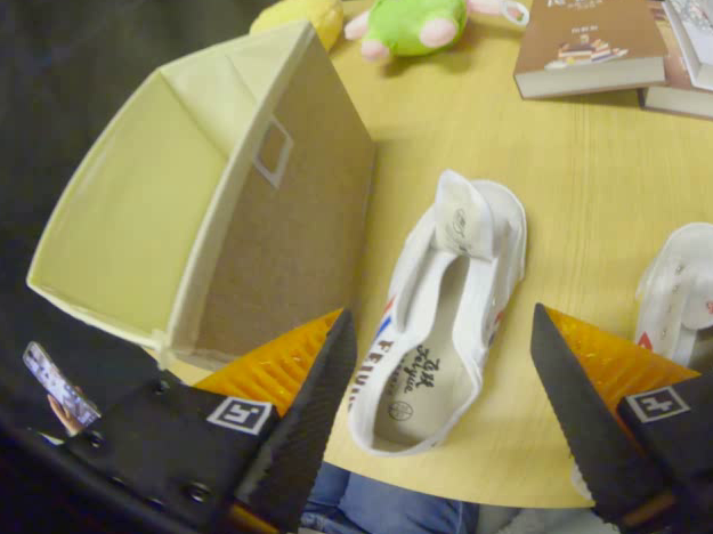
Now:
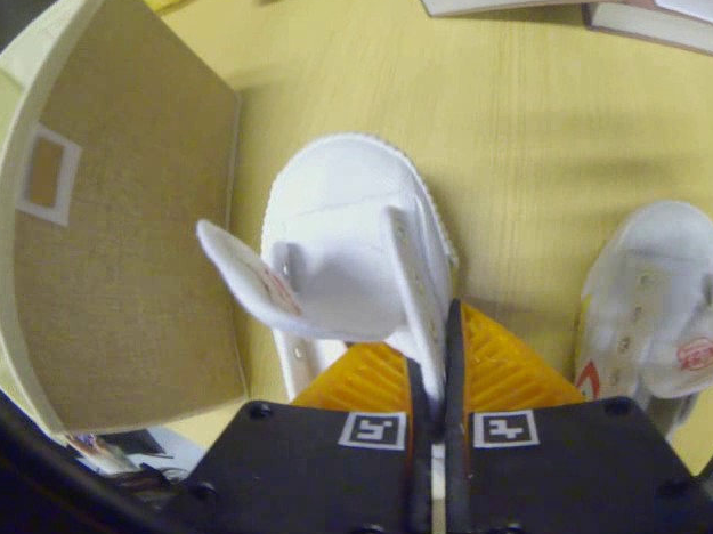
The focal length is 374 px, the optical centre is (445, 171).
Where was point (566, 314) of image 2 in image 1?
[624, 313]
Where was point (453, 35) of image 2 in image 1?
[540, 113]
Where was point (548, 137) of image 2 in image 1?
[612, 187]
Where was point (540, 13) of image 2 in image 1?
[606, 97]
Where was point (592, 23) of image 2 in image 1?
[645, 104]
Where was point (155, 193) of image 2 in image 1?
[321, 194]
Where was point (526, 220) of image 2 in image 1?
[595, 245]
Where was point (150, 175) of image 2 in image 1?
[320, 179]
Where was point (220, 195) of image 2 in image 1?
[356, 214]
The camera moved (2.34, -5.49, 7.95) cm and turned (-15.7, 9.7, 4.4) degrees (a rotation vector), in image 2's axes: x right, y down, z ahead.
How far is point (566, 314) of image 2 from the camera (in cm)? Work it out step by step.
In image 1: (624, 313)
Lens distortion: too large to triangulate
Estimated depth ≈ 20.0 cm
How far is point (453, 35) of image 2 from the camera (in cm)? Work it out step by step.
In image 1: (540, 113)
Lens distortion: too large to triangulate
Estimated depth ≈ 28.5 cm
